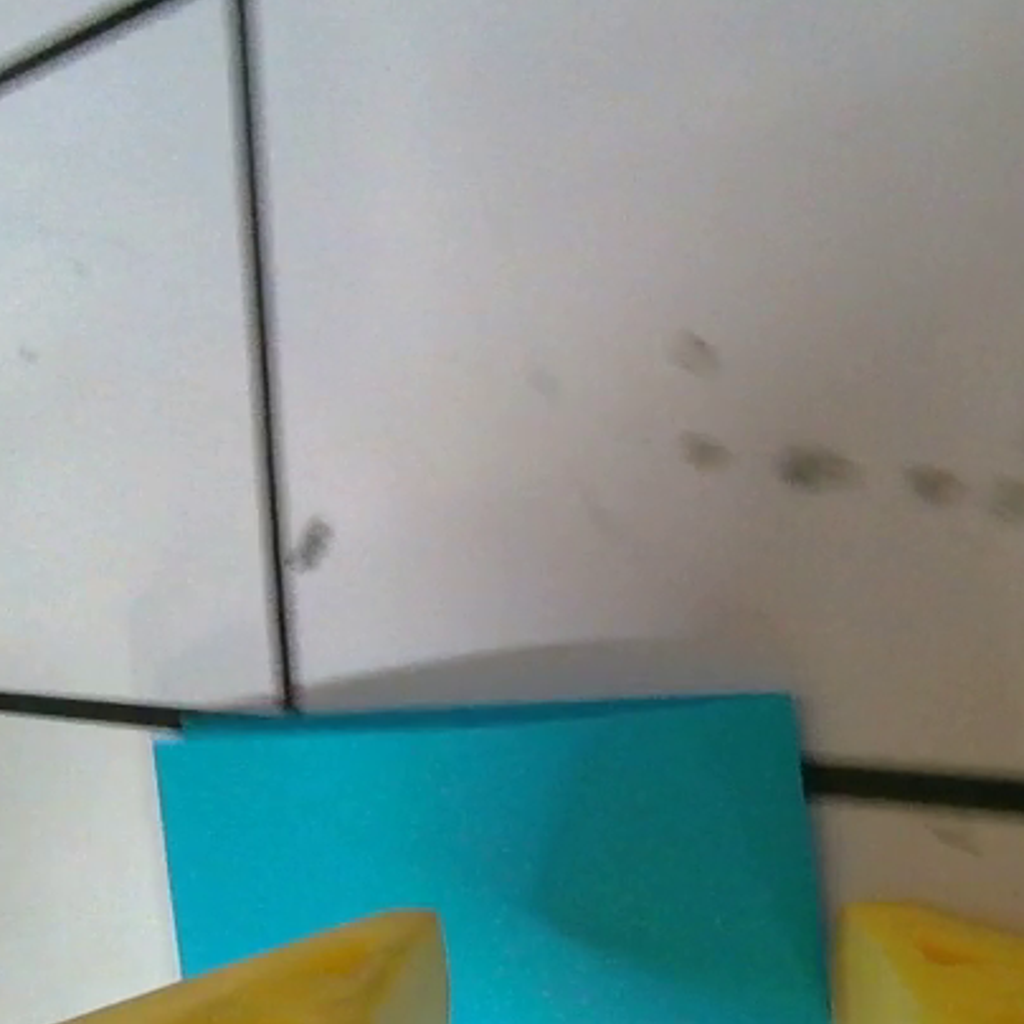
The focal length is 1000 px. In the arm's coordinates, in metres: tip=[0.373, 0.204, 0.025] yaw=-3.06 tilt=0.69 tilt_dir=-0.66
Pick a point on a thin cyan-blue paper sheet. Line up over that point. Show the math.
Thin cyan-blue paper sheet: pixel (609, 863)
Where the gripper would land: (687, 922)
Error right in the image ≈ -0.009 m
Error up in the image ≈ 0.006 m
Image right, in the arm's axes = (cos(yaw), sin(yaw)) = (cos(-3.06), sin(-3.06)) = (-0.997, -0.082)
Image up, in the arm's axes = (-sin(yaw), cos(yaw)) = (0.082, -0.997)
Move = error right × image right + error up × image up = -0.009 × (-0.997, -0.082) + 0.006 × (0.082, -0.997) = (0.009, -0.005) m
Goal = tip + move = (0.373, 0.204) + (0.009, -0.005) = (0.382, 0.199) m
Distance to move = √(0.009² + (-0.005)²) = 0.010 m
Lined up already (within 0.02 m)? 0.010 < 0.02, so yes
